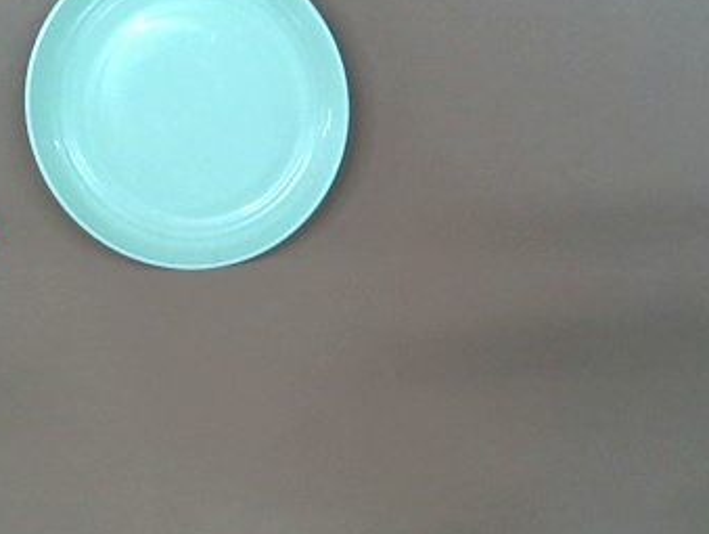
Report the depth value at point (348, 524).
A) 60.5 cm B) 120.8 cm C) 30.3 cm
A
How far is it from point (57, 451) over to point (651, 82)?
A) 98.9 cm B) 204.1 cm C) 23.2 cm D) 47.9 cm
D
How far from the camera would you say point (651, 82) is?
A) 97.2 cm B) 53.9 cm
B
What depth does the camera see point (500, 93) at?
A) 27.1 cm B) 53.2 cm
B
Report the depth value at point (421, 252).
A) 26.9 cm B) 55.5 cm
B
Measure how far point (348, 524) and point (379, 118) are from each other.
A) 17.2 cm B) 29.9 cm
B
